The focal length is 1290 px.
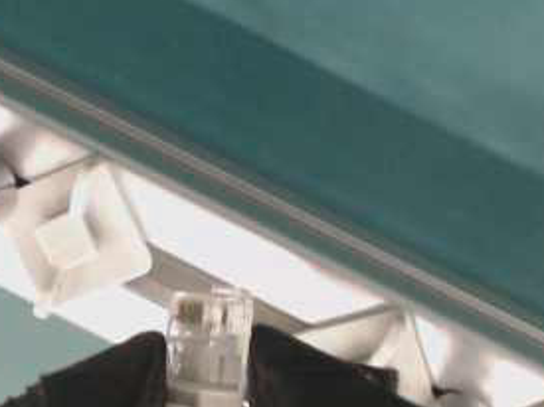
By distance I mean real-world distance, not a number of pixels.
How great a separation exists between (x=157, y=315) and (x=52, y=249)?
2.0 centimetres

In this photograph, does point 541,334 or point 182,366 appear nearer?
point 182,366

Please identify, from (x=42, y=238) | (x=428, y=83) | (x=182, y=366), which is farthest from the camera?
(x=428, y=83)

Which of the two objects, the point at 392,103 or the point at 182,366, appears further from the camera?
the point at 392,103

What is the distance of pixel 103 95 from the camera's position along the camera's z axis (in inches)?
9.04

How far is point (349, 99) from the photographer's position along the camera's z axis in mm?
224

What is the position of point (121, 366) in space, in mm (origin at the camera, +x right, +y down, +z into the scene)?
(-15, 17, 130)

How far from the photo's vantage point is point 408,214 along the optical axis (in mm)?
227

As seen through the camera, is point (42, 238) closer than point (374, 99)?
Yes

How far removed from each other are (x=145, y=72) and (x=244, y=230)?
4.3cm

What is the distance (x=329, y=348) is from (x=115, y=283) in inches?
1.38

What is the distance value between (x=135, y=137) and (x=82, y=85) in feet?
0.058

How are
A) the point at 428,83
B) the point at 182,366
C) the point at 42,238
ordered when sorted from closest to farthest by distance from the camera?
1. the point at 182,366
2. the point at 42,238
3. the point at 428,83

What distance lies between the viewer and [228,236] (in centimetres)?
20.1

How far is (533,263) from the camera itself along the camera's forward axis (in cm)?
22.6

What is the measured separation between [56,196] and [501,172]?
0.077 m

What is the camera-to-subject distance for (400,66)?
0.222m

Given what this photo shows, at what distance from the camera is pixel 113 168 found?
198 millimetres

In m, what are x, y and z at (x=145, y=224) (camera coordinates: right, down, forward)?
(-0.020, 0.003, 0.201)

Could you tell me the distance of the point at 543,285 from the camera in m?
0.226

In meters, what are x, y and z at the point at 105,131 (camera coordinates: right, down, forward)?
(-0.027, -0.012, 0.213)

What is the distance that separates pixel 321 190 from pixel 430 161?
0.77 inches

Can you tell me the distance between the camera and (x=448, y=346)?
198mm
